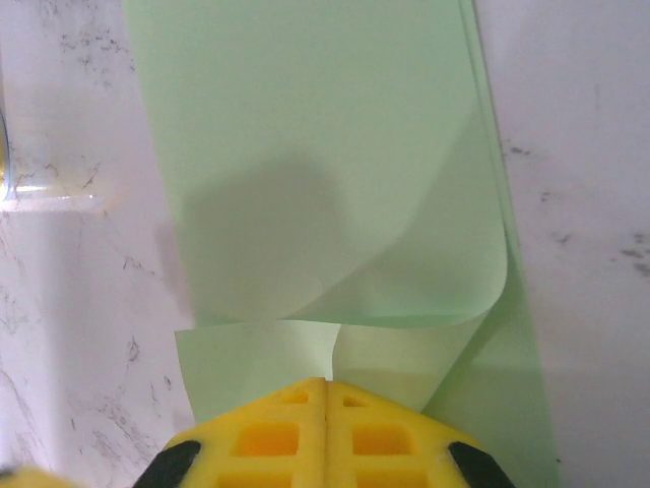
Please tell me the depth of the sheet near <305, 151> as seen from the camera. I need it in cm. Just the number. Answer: 8.7
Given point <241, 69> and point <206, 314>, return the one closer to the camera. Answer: point <241, 69>
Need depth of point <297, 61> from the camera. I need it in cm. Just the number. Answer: 8.4
